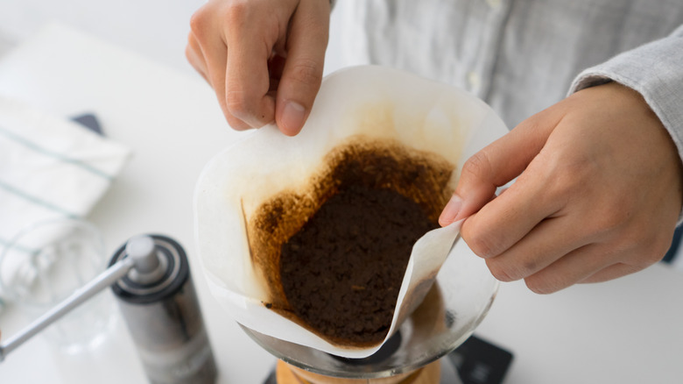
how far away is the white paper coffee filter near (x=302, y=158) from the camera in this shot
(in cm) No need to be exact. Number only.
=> 34
